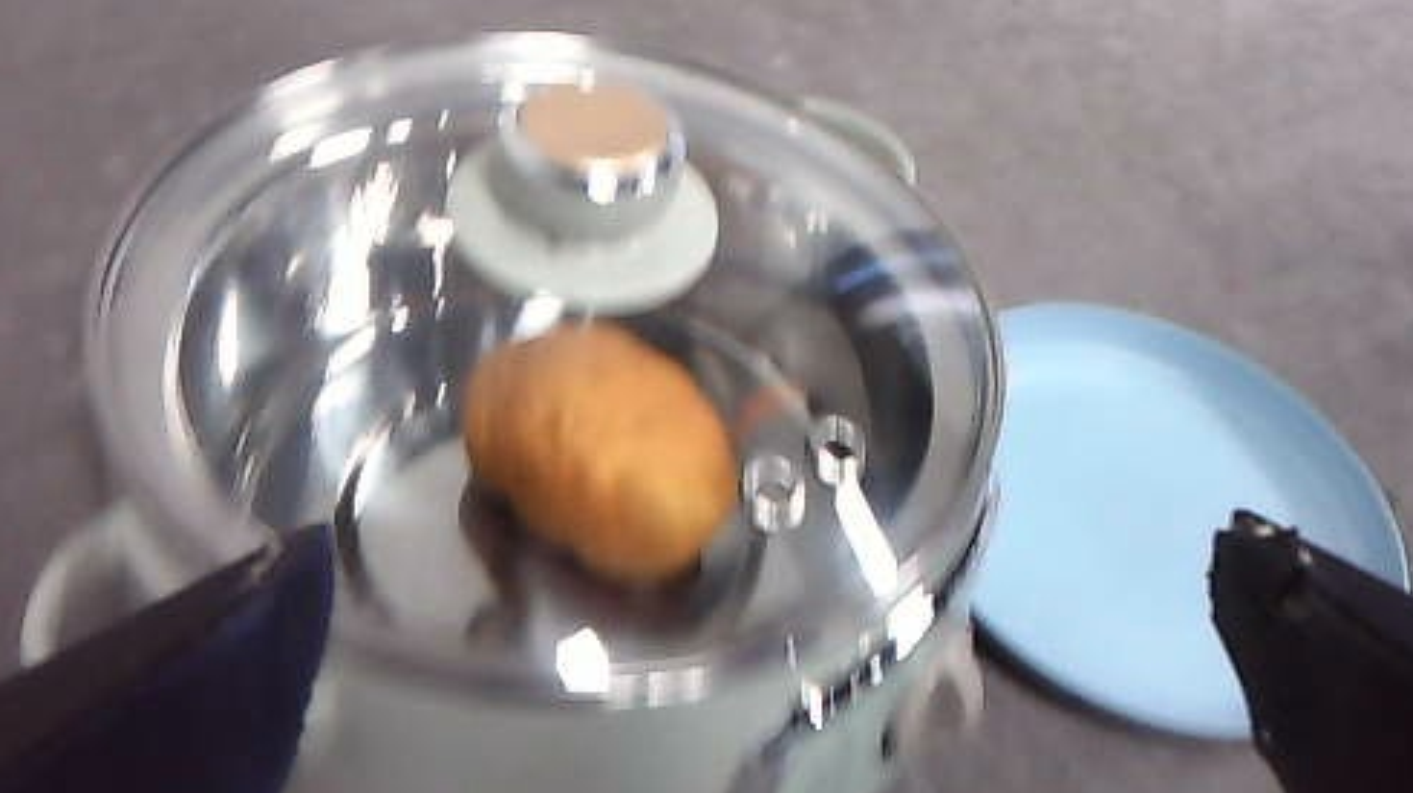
Question: which is smaller irl, the golden-brown potato or the lid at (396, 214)
A. the golden-brown potato
B. the lid
Answer: A

Question: I need the lid at the plate at (1146, 431). Do I move it left or right in the picture?
A. left
B. right
Answer: B

Question: From the lid, is the golden-brown potato down or up in the frame?
A. up
B. down
Answer: B

Question: To reach the golden-brown potato, which way would the plate at (1146, 431) need to slide across the image, right or left?
A. left
B. right
Answer: A

Question: i need to know: does the golden-brown potato go farther from the camera or closer to the camera when it's moved to the plate at (1146, 431)?
A. farther
B. closer
Answer: A

Question: In the wrist camera image, which vertical direction is the plate at (1146, 431) from the lid? Choose down or up.
A. up
B. down
Answer: B

